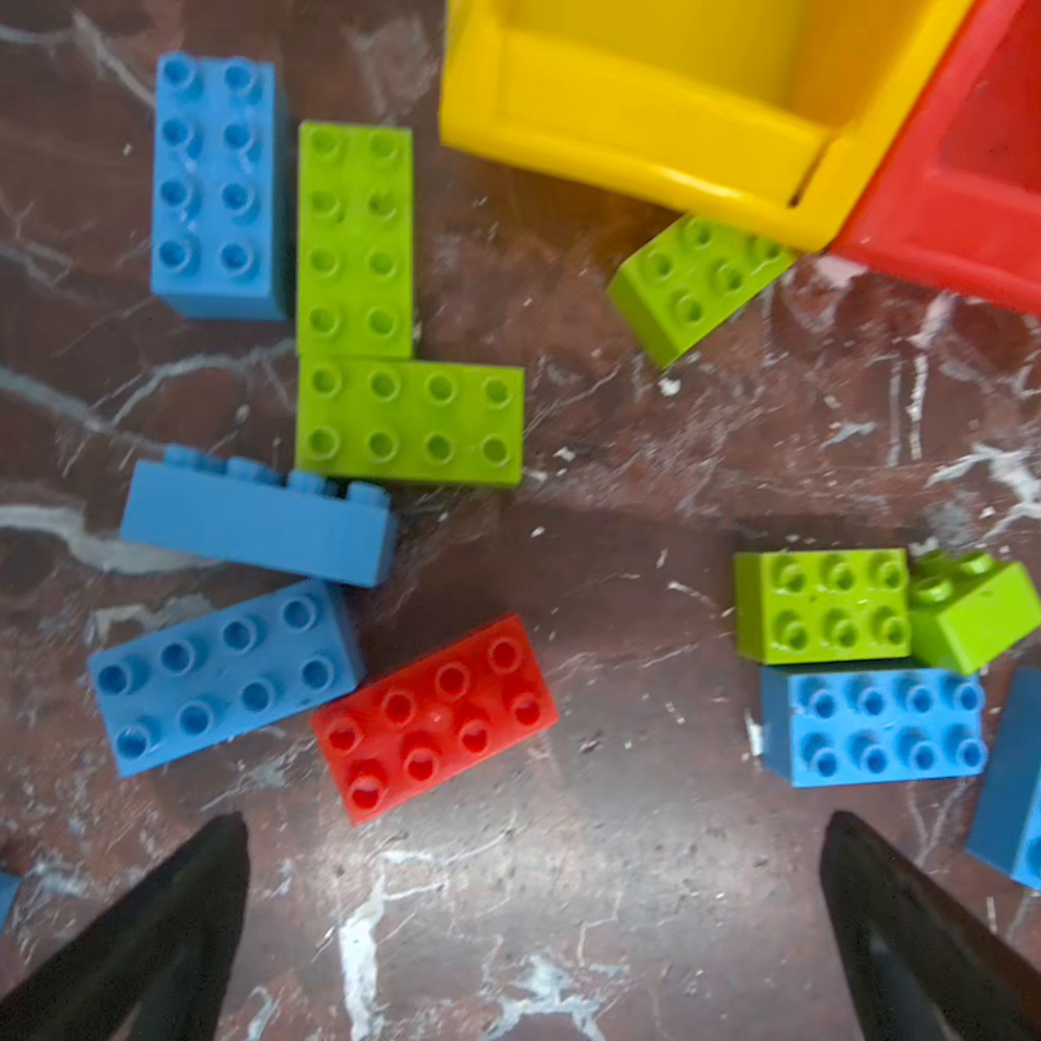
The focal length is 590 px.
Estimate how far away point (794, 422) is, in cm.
20.4
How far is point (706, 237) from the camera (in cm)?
18.0
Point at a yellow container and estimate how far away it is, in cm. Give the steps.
Pixel: (729, 110)
Edges: (441, 124), (900, 124)
Apparent size = 900 - 441 = 459 px
True size ≈ 12.2 cm
Depth = focal length × true size / apparent size = 590 × 12.2 / 459 = 15.7 cm
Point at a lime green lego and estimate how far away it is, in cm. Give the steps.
Pixel: (705, 265)
Edges: (663, 231), (730, 315)
Apparent size = √((730 - 663)² + (315 - 231)²) = 107 px
True size ≈ 3.2 cm
Depth = focal length × true size / apparent size = 590 × 3.2 / 107 = 17.6 cm
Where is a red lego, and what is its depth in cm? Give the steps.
Pixel: (422, 724)
Edges: (331, 771), (538, 667)
Apparent size = √((538 - 331)² + (771 - 667)²) = 232 px
True size ≈ 6.3 cm
Depth = focal length × true size / apparent size = 590 × 6.3 / 232 = 16.0 cm
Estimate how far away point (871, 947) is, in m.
0.081
